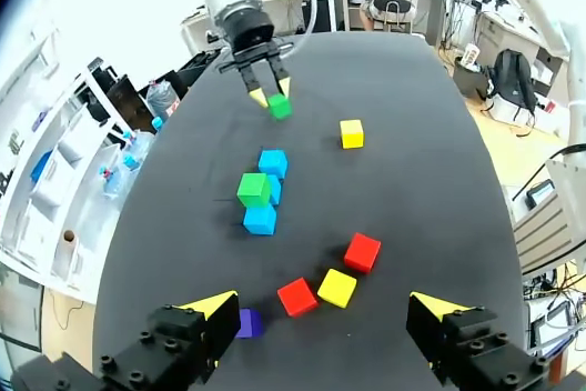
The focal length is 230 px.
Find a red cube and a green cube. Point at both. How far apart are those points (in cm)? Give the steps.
Red cube: at (362, 252), depth ~ 23.6 cm
Green cube: at (253, 189), depth ~ 25.0 cm
Gap in the image plane ~ 13.5 cm
Depth gap = 25.0 - 23.6 = 1.4 cm
Total distance = sqrt(gap in the image plane**2 + depth gap**2) = sqrt(13.5**2 + 1.4**2) = 13.6 cm
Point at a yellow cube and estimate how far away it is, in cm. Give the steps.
Location: (337, 286)
Edges: (330, 302), (344, 274)
Apparent size = sqrt((344 - 330)**2 + (302 - 274)**2) = 31 px
Physical size ~ 3.1 cm
Distance = focal length * physical size / apparent size = 230 * 3.1 / 31 = 23.0 cm
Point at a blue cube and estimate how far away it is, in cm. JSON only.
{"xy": [273, 160], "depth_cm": 30.7}
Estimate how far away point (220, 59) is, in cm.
59.8
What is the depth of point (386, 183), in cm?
30.6
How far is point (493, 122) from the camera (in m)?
1.356
